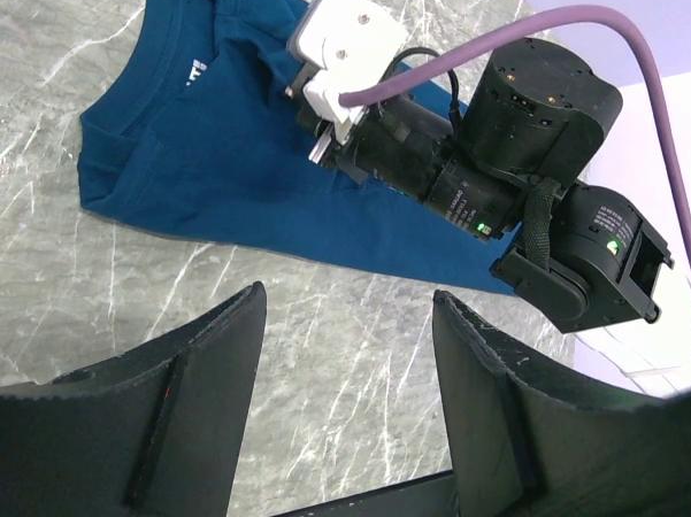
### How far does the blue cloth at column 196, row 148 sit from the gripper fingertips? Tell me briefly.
The blue cloth at column 196, row 148 is located 0.240 m from the end effector's fingertips.

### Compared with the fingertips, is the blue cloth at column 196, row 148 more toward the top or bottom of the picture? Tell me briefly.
The blue cloth at column 196, row 148 is nearer the top of the picture than the fingertips.

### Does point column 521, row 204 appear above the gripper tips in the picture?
Yes.

